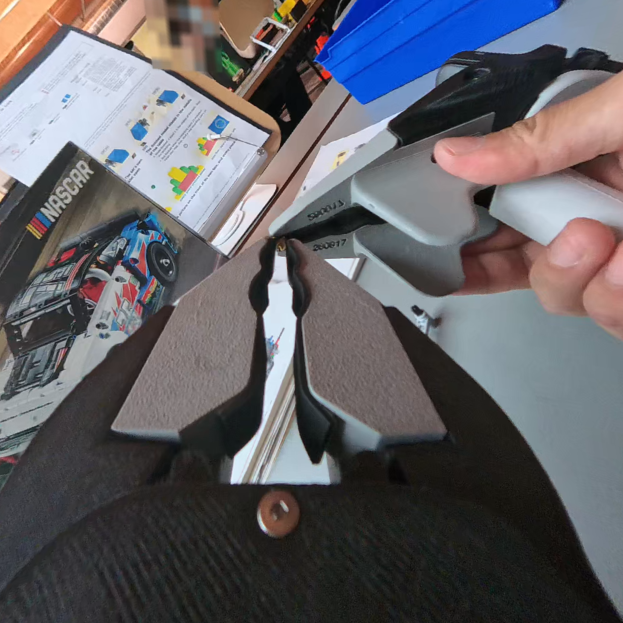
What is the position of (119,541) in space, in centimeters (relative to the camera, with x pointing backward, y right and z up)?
(-4.9, -2.7, -3.1)

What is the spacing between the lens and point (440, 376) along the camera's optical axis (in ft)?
0.26

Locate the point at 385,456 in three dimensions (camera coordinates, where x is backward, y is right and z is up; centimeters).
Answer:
(-6.7, 1.3, -2.5)

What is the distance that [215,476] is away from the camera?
68 mm

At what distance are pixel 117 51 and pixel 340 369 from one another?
72.9cm

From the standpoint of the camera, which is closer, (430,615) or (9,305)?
(430,615)

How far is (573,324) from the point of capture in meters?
0.19

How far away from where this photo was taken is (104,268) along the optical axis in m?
0.38

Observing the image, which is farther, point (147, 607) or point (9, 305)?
point (9, 305)

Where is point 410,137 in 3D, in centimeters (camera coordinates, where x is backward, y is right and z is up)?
(-13.5, 3.9, 7.1)

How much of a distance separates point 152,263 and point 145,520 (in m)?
0.40

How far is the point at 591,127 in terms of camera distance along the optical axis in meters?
0.11

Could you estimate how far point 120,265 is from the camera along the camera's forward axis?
389 mm

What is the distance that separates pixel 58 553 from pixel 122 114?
2.089 feet

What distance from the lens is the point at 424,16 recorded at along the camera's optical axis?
364 millimetres

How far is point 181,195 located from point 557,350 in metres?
0.50

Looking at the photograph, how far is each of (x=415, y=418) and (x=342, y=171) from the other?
0.10 meters

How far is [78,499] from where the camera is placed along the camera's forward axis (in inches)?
2.19

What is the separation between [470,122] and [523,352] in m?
0.12

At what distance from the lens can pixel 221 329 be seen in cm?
8.7
